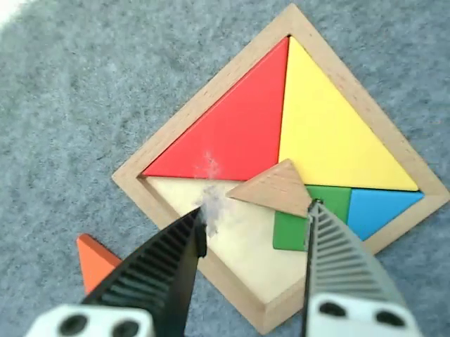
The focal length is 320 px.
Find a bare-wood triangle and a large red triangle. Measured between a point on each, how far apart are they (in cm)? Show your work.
Bare-wood triangle: at (278, 190), depth ≈ 15.5 cm
Large red triangle: at (231, 127), depth ≈ 15.3 cm
Offset in the image plane ≈ 3.8 cm
Depth offset = 15.5 - 15.3 = 0.2 cm
Straight-line distance = √(offset in the image plane² + depth offset²) = √(3.8² + 0.2²) = 3.8 cm
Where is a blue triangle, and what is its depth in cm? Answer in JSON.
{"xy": [379, 211], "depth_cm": 15.5}
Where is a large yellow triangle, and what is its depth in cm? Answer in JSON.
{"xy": [331, 133], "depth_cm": 15.0}
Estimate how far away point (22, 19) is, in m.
0.163
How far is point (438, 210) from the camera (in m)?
0.160
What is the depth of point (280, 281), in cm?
17.2
